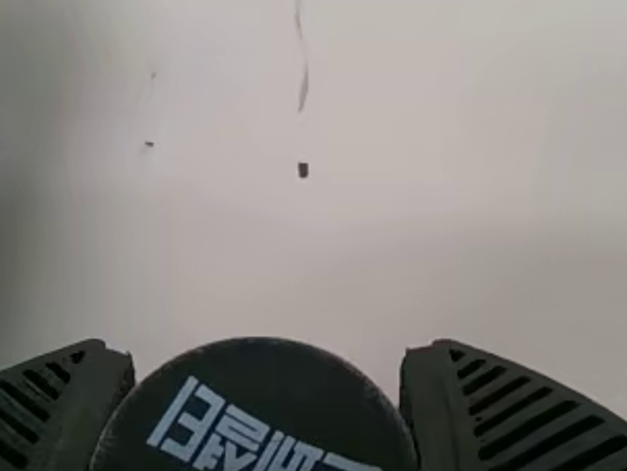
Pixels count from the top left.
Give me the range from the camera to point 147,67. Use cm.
I'd say 32.3 cm.

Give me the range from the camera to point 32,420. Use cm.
I'd say 10.2 cm.

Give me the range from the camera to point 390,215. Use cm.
I'd say 30.1 cm.

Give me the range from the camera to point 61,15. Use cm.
I'd say 33.2 cm.

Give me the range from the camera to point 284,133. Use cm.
I'd say 31.4 cm.

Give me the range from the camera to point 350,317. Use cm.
I'd say 28.4 cm.

